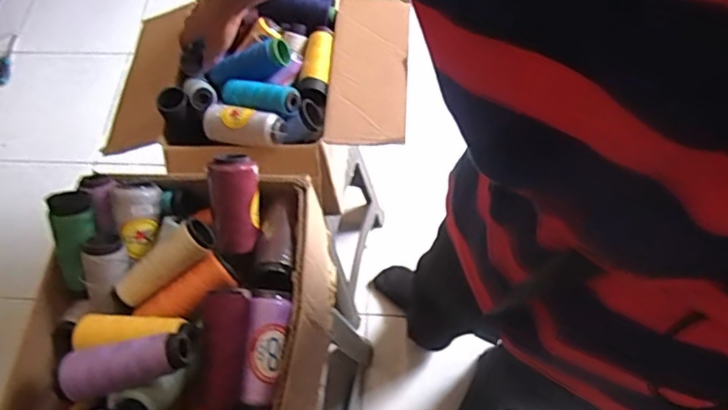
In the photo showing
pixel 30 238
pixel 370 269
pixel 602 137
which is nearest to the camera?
pixel 602 137

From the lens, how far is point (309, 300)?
1.975ft

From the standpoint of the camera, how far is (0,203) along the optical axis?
5.212ft

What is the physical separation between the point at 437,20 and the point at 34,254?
1.653 meters

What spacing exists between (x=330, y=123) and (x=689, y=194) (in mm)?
525

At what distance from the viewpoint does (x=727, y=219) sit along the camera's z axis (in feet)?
0.832

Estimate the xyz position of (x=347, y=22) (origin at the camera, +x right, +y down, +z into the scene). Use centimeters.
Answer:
(-2.4, -27.1, 82.9)

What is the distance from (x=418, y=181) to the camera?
1437mm

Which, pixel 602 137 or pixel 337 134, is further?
pixel 337 134

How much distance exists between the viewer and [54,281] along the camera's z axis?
1.975ft

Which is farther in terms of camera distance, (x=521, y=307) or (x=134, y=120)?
(x=134, y=120)

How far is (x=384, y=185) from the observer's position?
1420 millimetres

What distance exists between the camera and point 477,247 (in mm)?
542

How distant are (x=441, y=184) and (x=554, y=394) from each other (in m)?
0.560

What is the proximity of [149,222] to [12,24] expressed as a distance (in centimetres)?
154.3

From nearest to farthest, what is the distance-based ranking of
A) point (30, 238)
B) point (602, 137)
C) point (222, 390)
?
point (602, 137), point (222, 390), point (30, 238)

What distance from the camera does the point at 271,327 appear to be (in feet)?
1.839

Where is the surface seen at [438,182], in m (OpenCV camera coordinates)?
(0.194, -0.059, 1.441)

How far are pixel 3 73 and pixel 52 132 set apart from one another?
217mm

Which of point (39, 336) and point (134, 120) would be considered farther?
point (134, 120)

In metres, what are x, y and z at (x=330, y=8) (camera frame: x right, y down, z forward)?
(-0.050, -0.292, 0.826)

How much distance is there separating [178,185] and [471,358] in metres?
0.825

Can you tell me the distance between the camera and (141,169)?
1.528 meters
